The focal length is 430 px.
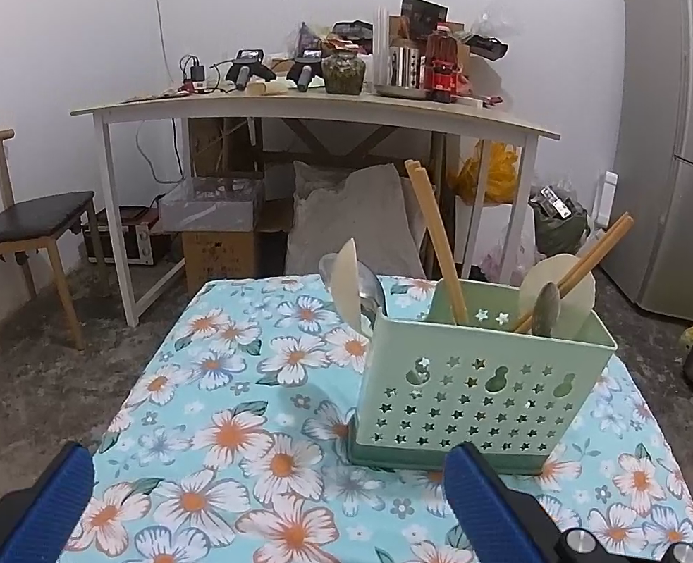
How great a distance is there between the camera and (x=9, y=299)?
125.6 centimetres

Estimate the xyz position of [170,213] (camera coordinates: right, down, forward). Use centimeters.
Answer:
(-52.2, -21.5, 122.9)

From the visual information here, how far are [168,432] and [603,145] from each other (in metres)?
2.46

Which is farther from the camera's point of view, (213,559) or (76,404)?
(76,404)

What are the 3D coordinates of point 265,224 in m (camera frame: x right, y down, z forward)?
(-0.250, -0.181, 1.339)

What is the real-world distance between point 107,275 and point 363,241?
1.05m

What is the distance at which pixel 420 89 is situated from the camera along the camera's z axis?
1.26 metres

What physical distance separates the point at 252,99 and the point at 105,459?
85.5 cm

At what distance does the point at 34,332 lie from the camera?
1197 mm

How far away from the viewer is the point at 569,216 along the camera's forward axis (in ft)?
6.05

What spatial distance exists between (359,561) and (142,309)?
130.9 centimetres

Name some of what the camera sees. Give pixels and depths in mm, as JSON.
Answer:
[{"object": "round flat utensil", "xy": [579, 301], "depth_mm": 304}, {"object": "wooden chair", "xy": [17, 223], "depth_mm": 1030}, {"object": "floral tablecloth", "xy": [264, 533], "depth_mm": 252}, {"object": "white table", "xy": [320, 110], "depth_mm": 931}, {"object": "pale green perforated utensil holder", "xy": [482, 392], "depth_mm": 292}]

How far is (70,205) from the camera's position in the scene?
1.14m

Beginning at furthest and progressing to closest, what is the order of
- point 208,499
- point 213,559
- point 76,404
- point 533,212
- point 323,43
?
point 533,212, point 323,43, point 76,404, point 208,499, point 213,559

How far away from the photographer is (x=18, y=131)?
3.935 ft

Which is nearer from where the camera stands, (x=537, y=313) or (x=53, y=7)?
(x=537, y=313)

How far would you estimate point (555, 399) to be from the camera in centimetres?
29.6

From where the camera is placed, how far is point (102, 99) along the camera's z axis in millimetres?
1680
